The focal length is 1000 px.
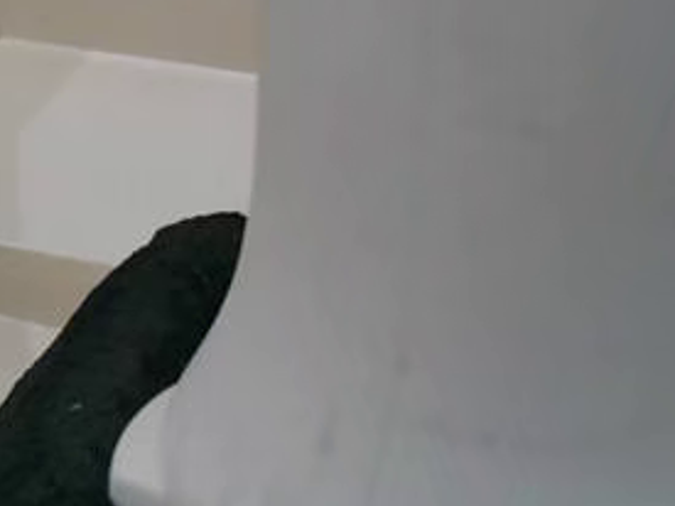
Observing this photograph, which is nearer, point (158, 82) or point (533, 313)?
point (533, 313)

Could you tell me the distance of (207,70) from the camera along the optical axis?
1.074 ft

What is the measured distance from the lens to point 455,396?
0.07 meters

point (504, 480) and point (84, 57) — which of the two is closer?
point (504, 480)

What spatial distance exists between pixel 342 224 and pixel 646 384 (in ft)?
0.07

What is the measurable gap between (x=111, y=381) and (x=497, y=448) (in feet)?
0.09

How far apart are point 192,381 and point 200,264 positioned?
13 mm

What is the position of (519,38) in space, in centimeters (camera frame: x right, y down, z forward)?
(1.1, -1.3, 5.8)

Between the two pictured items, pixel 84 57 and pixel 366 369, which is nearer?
pixel 366 369

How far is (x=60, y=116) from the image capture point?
0.32 metres

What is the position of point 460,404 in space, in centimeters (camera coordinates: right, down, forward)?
(0.8, 1.0, 6.6)

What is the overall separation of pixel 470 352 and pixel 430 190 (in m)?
0.01

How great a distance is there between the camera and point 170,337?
78 mm

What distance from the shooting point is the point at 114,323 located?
0.255 ft

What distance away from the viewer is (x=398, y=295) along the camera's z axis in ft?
0.22

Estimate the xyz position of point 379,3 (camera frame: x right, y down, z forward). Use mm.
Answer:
(3, -16, 63)

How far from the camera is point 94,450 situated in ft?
0.23

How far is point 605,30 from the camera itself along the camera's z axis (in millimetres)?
56

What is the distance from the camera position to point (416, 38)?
0.06 metres
